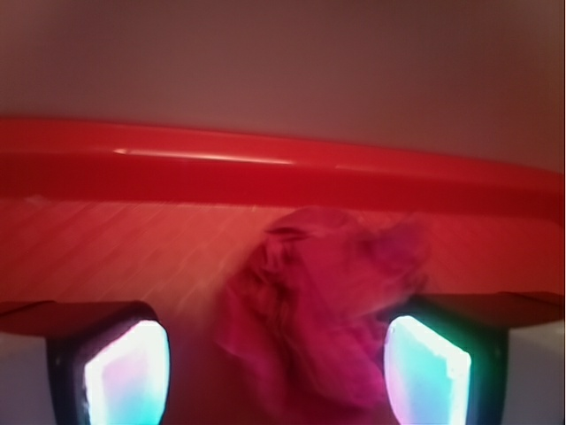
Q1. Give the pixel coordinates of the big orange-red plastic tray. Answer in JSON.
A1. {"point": [284, 164]}

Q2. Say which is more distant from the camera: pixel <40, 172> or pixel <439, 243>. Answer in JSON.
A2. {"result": "pixel <439, 243>"}

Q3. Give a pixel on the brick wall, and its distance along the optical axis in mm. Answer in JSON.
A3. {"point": null, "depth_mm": null}

